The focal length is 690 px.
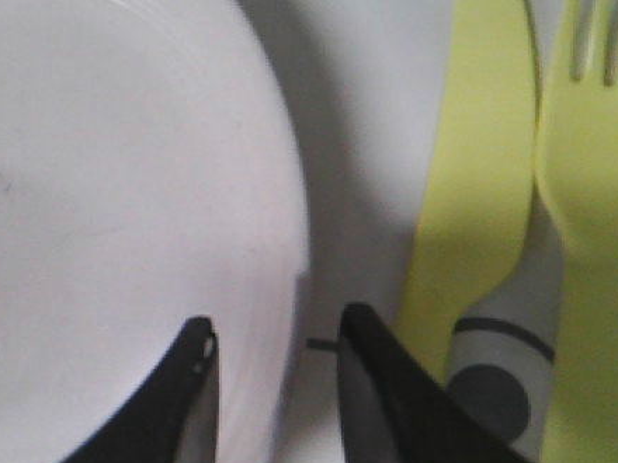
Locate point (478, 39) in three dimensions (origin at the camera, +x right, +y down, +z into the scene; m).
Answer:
(0.036, -0.041, 0.146)

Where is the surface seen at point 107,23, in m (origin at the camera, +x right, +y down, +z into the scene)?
(-0.055, -0.057, 0.183)

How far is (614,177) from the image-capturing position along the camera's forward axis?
13.6cm

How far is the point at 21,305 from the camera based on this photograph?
0.617 ft

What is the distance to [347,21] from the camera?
0.528 ft

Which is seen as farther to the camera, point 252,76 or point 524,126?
point 252,76

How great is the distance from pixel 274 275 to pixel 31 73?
9.3cm

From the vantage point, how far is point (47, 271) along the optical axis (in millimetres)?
186

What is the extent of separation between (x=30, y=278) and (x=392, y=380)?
13.1 centimetres

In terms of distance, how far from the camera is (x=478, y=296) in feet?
0.48

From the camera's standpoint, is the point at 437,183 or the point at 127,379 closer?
the point at 437,183

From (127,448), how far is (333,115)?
0.10 meters

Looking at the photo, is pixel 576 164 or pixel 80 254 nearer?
pixel 576 164

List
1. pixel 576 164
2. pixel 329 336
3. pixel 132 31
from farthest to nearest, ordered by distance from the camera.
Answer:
pixel 132 31 > pixel 329 336 > pixel 576 164

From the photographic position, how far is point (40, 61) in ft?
0.62

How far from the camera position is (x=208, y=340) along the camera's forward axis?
0.339ft

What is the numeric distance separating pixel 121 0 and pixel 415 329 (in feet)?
0.38

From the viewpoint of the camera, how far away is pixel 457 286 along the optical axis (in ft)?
0.48

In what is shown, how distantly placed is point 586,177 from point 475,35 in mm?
37

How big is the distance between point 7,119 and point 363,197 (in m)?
0.11

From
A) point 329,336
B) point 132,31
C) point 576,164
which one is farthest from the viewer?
point 132,31

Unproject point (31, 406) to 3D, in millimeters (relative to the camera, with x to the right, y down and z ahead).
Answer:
(-74, 46, 186)

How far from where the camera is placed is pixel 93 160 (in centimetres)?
18.3
